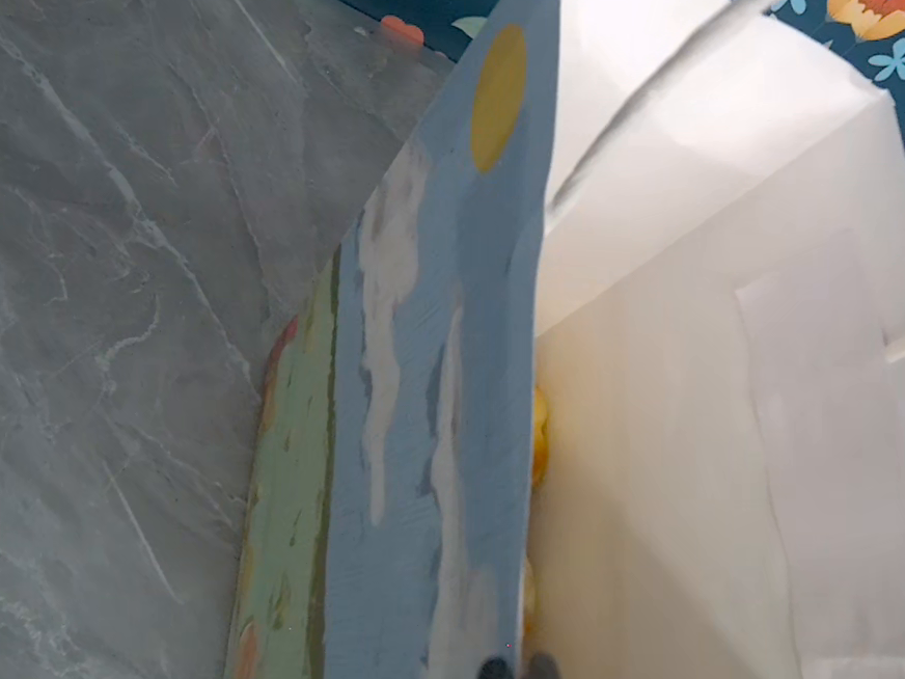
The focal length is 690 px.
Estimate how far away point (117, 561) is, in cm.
29.4
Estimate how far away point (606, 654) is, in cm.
22.9
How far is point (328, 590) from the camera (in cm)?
17.7
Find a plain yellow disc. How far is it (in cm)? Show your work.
Position in the image: (504, 69)
Edges: (481, 171), (515, 25)
Size in pixels = √((515 − 481)² + (171 − 25)²) = 150 px
Real size ≈ 2.9 cm
Distance = focal length × real size / size in pixels = 690 × 2.9 / 150 = 13.3 cm
